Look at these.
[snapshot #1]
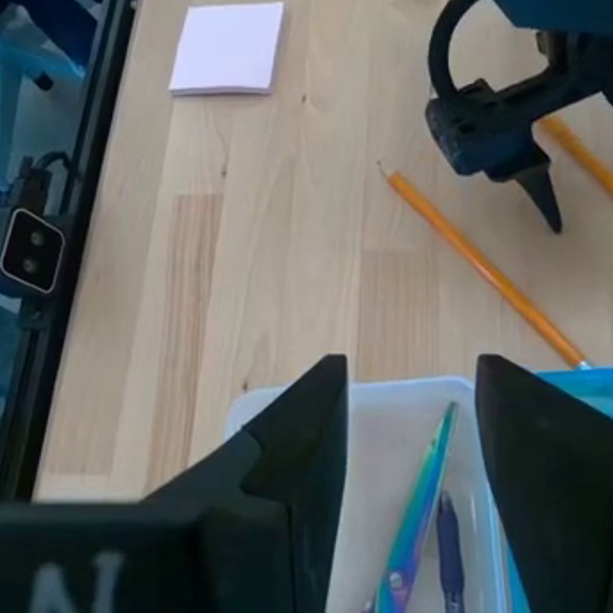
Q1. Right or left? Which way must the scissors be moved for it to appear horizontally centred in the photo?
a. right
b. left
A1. b. left

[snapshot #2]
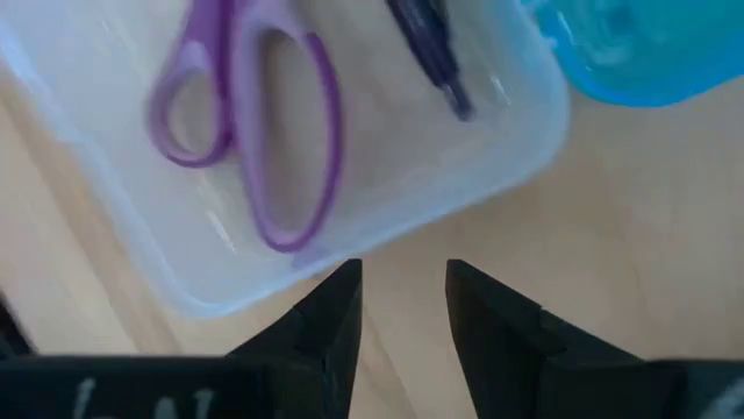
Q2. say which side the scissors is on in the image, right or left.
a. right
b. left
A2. b. left

